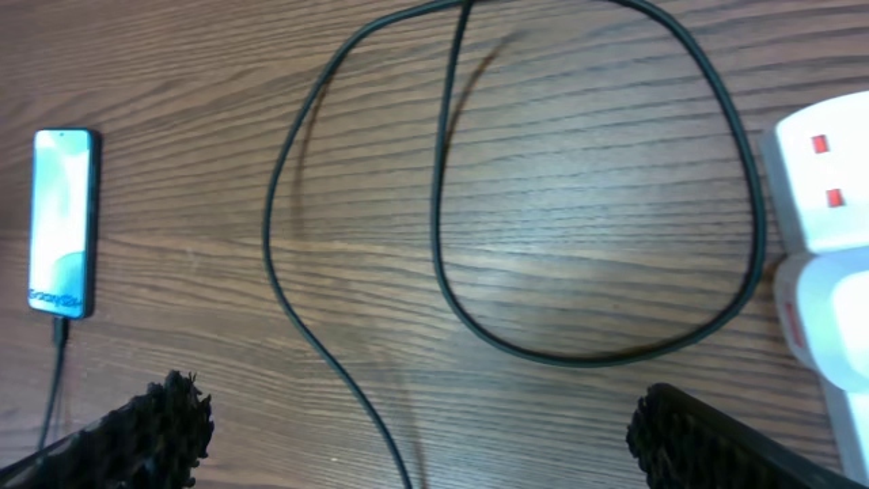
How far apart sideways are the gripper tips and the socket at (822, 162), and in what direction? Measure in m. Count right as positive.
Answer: 0.156
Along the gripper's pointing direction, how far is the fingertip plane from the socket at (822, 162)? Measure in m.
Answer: 0.101
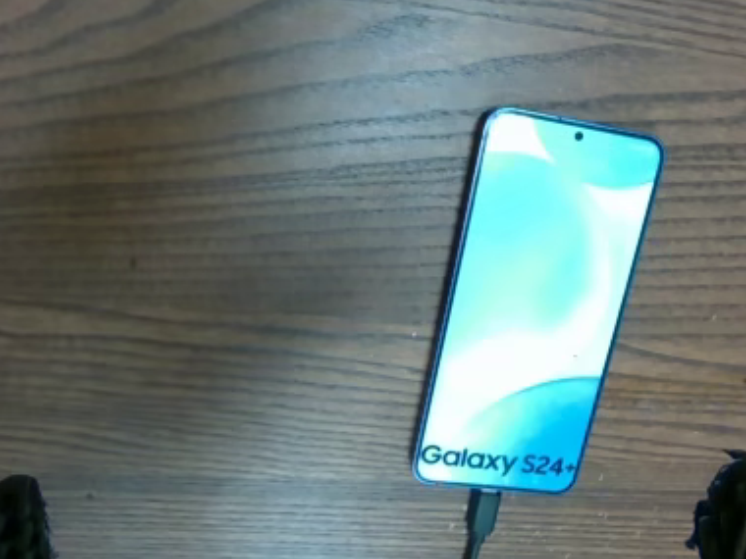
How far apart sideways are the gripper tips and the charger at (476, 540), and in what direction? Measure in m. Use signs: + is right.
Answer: 0.053
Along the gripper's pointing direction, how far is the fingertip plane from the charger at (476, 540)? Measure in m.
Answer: 0.137
